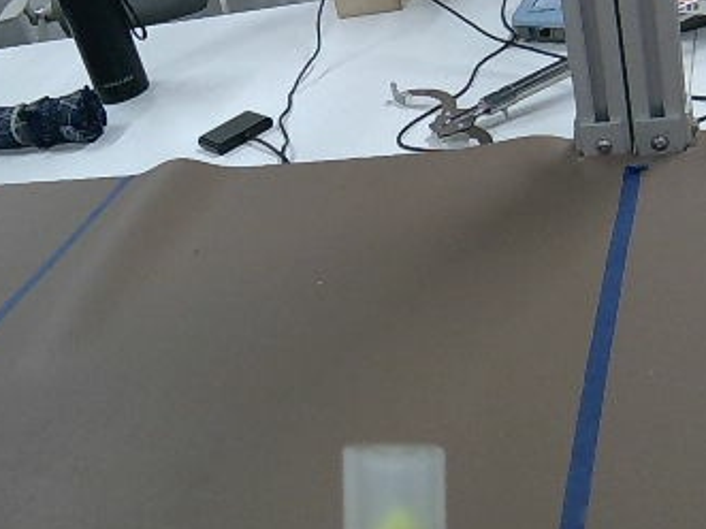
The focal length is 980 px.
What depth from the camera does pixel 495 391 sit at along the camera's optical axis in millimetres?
473

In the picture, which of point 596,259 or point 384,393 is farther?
point 596,259

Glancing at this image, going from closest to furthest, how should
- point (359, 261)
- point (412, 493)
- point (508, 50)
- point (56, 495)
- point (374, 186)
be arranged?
point (412, 493) → point (56, 495) → point (359, 261) → point (374, 186) → point (508, 50)

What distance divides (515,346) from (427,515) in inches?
13.73

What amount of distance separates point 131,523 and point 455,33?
0.834 m

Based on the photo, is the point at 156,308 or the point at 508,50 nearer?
the point at 156,308

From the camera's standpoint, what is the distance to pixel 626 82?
591 millimetres

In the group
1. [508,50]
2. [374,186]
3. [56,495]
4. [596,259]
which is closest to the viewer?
[56,495]

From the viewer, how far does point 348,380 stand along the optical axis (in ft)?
1.658

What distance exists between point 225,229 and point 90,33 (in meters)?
0.645

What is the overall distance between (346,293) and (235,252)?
0.107 m

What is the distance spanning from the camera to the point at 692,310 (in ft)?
1.593

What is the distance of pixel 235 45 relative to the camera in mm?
1319

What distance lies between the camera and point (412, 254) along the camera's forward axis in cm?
58.9

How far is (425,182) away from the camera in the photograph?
65.9 cm

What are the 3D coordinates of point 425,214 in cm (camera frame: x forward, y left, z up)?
(62.2, -4.6, 3.2)

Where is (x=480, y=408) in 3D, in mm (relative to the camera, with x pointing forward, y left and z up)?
(465, -60, -67)

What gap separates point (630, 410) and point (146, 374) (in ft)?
0.869

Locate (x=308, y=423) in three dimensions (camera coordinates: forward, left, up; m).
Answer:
(0.487, 0.022, -0.078)

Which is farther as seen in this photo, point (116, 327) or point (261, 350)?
point (116, 327)

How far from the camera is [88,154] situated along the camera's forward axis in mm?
1132

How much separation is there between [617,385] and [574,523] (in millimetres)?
82

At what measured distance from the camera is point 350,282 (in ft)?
1.902
